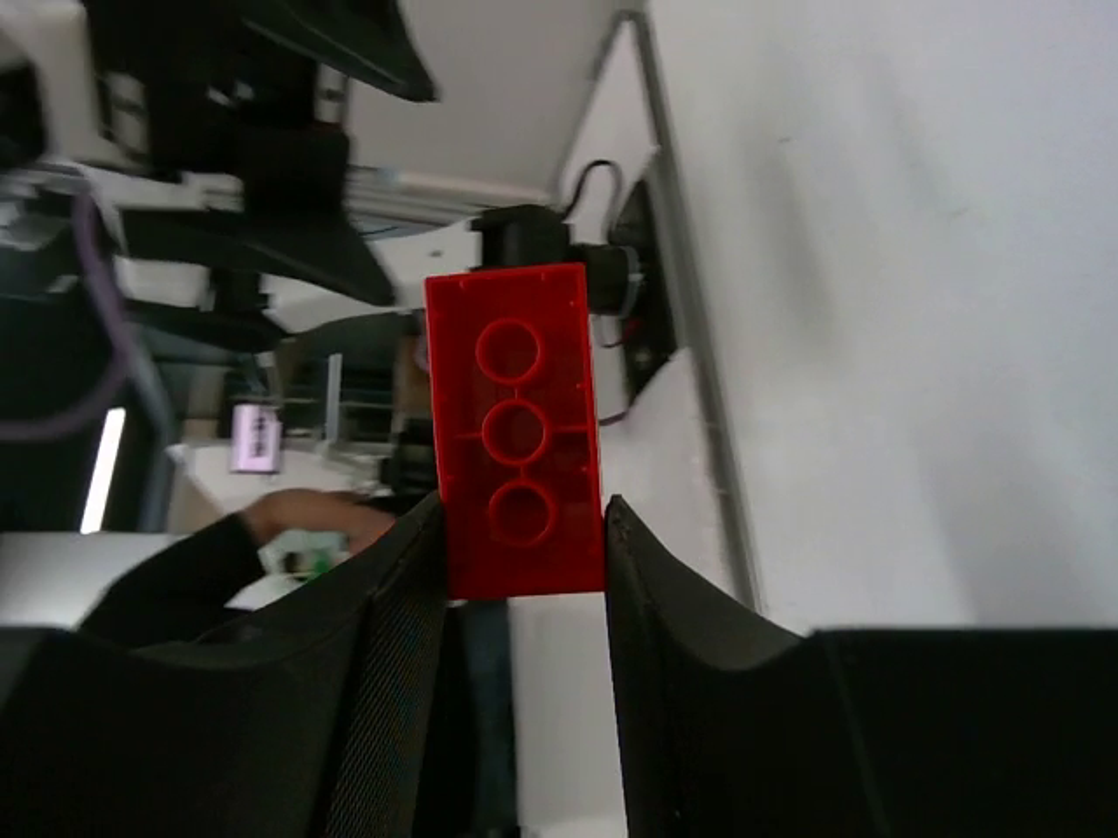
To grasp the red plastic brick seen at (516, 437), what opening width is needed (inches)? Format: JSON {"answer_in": 1.3}
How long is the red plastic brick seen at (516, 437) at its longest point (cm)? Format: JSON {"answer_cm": 6.2}
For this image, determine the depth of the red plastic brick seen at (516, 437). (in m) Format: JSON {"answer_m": 0.130}
